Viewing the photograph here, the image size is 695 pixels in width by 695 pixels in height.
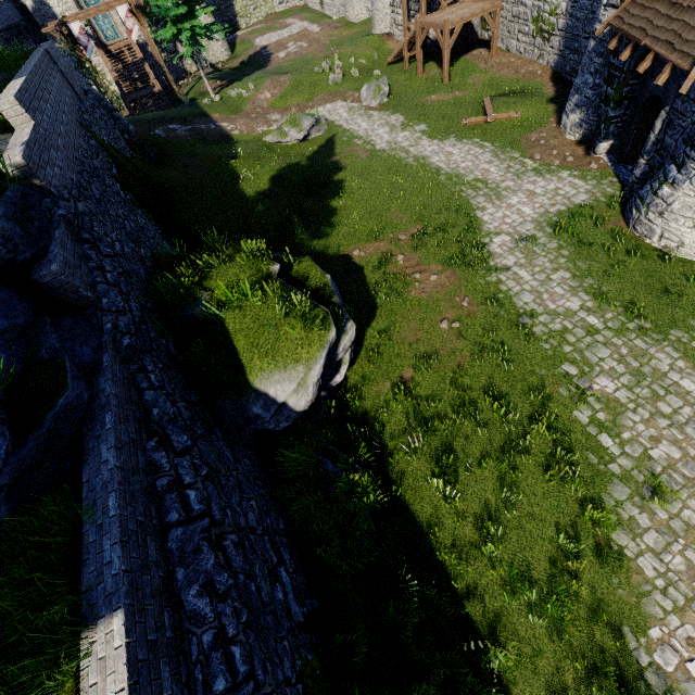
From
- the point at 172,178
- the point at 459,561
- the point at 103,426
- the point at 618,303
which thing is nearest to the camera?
the point at 103,426

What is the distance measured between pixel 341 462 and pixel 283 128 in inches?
874

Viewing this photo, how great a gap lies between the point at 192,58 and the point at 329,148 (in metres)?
31.7

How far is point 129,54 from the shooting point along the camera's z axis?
106 ft

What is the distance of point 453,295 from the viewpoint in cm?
1235

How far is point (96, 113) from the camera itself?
17359mm

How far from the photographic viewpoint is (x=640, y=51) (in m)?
12.4

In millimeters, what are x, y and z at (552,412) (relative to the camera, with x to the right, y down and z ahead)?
(5426, 1713, 9211)

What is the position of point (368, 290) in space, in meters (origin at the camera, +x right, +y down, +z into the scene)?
(0.82, -2.20, 13.40)

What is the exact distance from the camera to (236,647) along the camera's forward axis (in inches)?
183

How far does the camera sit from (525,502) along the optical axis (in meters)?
8.10

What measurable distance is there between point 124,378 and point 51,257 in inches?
110

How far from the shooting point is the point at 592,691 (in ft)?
20.2

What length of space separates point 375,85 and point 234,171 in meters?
12.5

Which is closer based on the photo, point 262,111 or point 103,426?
point 103,426

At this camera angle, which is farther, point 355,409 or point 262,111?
point 262,111

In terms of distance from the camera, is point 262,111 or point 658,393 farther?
point 262,111

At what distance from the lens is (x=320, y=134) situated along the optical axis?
23297 millimetres

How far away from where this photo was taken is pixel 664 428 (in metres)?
8.43

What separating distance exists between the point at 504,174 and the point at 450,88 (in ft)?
37.3

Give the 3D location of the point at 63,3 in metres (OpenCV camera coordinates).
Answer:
(-25.75, -31.17, 31.52)

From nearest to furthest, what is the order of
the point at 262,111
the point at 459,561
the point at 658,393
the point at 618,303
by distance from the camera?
1. the point at 459,561
2. the point at 658,393
3. the point at 618,303
4. the point at 262,111

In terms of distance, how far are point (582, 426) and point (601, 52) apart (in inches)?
635
